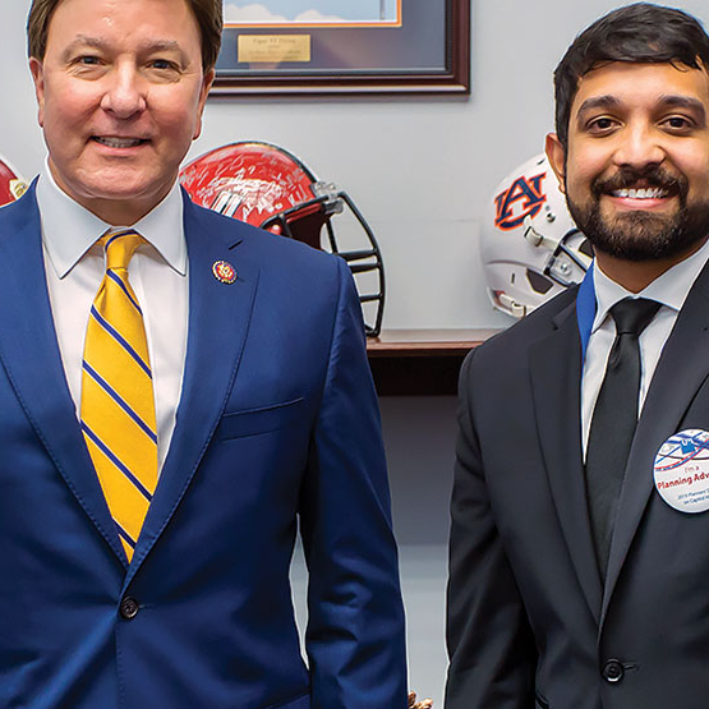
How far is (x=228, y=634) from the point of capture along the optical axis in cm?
133

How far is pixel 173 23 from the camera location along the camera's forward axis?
1401mm

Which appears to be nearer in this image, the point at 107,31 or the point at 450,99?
the point at 107,31

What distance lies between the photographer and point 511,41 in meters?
2.58

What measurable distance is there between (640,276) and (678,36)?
24cm

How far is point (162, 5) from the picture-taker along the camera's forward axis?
1396 mm

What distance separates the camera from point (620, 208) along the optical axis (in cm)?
142

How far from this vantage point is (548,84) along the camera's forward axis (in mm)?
2577

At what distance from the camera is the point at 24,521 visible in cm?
130

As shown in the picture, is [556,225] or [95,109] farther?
[556,225]

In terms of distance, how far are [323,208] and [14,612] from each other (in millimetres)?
1111

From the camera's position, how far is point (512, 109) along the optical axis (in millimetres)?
2575

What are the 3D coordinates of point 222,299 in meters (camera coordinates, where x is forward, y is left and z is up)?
(1.41, 0.13, 0.05)

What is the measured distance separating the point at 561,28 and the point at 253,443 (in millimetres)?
1455

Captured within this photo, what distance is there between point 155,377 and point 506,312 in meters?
1.18

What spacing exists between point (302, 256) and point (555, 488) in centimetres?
36

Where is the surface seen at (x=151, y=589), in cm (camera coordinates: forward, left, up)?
(131, 19, -22)

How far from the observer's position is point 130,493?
1.33m

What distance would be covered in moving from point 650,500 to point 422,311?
1265mm

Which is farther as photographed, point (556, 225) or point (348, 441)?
point (556, 225)

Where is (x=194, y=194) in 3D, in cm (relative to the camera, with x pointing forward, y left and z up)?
(227, 25, 25)
